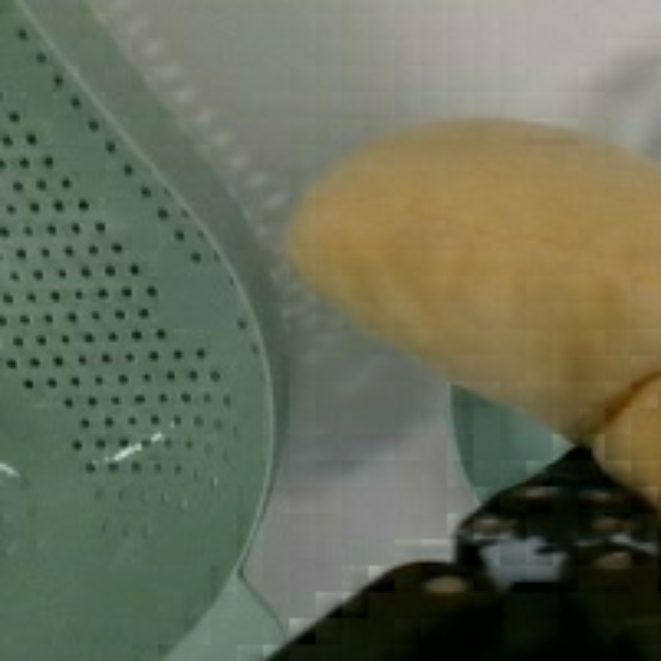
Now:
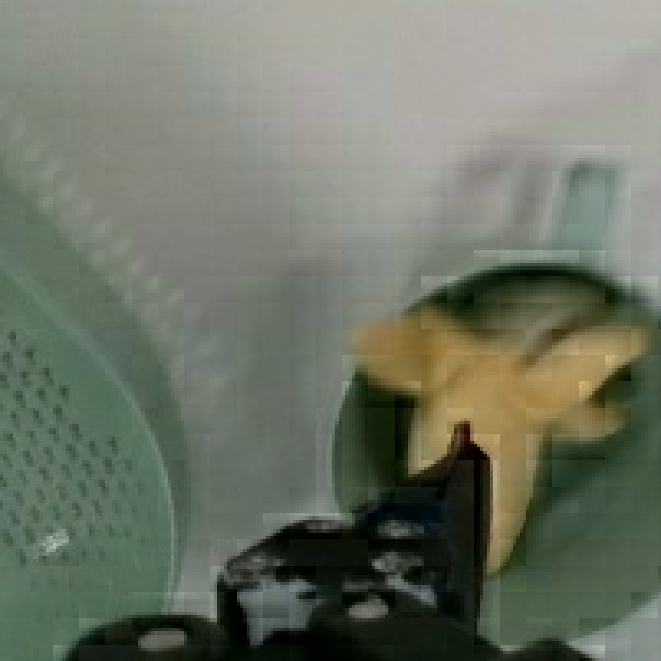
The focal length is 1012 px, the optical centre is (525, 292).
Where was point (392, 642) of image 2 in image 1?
on the gripper
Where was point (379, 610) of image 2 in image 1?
on the gripper
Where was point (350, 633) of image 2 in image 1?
on the gripper
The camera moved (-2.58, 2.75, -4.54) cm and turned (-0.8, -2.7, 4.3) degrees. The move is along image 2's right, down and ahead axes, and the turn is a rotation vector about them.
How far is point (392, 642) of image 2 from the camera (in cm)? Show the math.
Same point in image 1: it moves with the camera, so can't triangulate
Estimated depth ~ 9.5 cm
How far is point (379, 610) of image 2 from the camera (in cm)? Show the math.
Same point in image 1: it moves with the camera, so can't triangulate
Estimated depth ~ 10.0 cm
